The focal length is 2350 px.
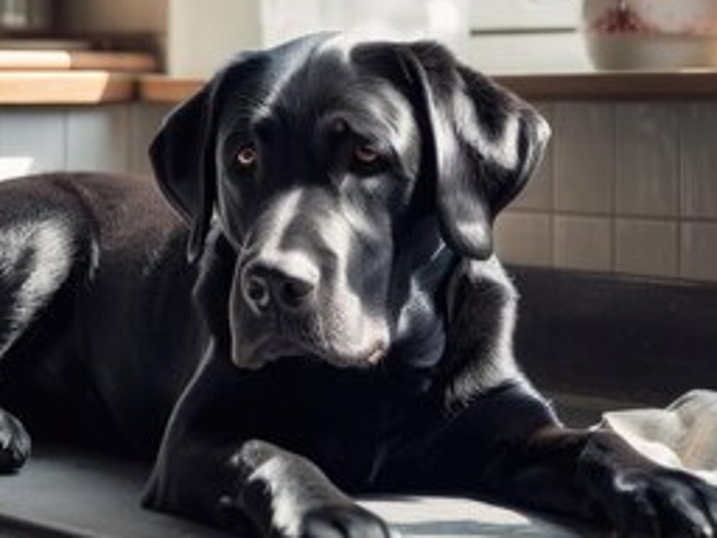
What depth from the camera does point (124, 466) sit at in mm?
1906

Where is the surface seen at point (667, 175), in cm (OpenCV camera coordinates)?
(29, -9, 219)

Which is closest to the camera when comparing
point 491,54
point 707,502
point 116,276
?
point 707,502

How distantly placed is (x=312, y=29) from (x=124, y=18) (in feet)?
1.13

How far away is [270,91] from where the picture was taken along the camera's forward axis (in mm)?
1685

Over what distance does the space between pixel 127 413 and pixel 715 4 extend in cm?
68

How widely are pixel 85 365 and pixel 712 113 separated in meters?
0.61

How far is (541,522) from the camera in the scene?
1.61 m

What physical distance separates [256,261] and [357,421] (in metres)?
0.17

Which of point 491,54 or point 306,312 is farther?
point 491,54

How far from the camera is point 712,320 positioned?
2113 millimetres

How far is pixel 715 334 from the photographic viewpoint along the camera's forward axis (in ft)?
6.93

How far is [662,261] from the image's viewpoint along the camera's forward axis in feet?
7.21

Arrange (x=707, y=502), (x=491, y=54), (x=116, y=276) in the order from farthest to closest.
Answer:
(x=491, y=54) > (x=116, y=276) > (x=707, y=502)

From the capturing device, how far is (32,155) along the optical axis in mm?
2658

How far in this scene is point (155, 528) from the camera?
1590mm

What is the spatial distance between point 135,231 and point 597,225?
470mm

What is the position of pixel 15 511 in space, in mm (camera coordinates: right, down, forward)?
(-241, 170, 1643)

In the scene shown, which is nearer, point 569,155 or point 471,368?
point 471,368

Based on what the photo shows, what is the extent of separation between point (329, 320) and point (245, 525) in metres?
0.15

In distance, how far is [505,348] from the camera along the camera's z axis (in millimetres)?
1755

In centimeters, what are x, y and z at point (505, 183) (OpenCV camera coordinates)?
(11, -6, 171)

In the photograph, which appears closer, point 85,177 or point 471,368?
point 471,368
